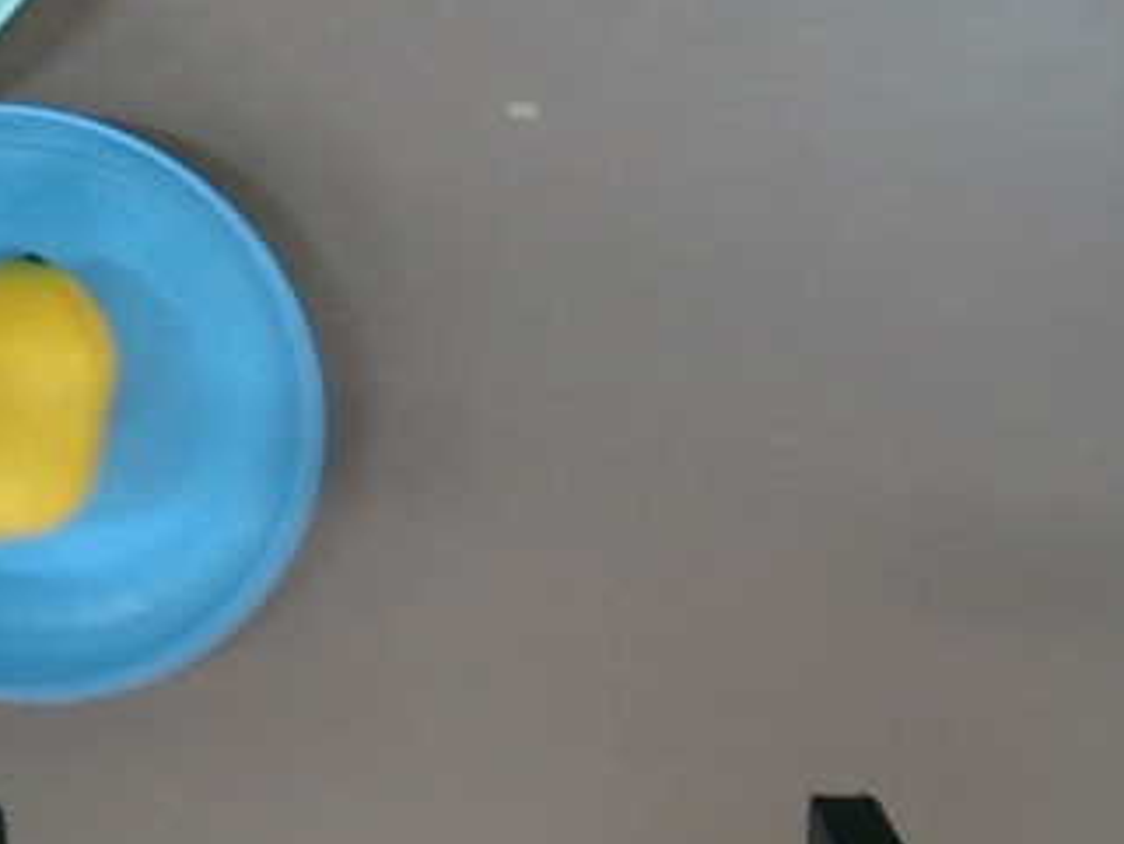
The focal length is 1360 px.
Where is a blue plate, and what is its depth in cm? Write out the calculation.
Location: (183, 537)
Opposite edges: (12, 106), (12, 698)
Span in the image = 698 - 106 = 592 px
True span ~ 19.8 cm
Depth = focal length * true span / span in the image = 1360 * 19.8 / 592 = 45.5 cm
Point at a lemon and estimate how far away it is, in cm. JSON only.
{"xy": [12, 379], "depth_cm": 39.9}
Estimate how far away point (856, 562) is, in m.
0.47
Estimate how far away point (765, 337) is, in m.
0.46
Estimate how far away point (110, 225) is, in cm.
43.6
